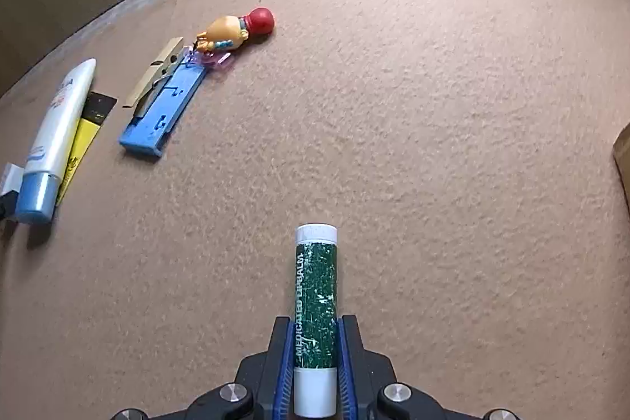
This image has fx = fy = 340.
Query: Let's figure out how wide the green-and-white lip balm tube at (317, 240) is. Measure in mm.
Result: 14 mm.
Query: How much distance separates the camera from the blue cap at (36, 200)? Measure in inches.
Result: 6.9 in.
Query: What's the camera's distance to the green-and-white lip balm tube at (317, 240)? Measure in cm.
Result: 12.4 cm.
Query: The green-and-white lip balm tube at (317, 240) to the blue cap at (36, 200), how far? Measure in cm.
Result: 19.9 cm.
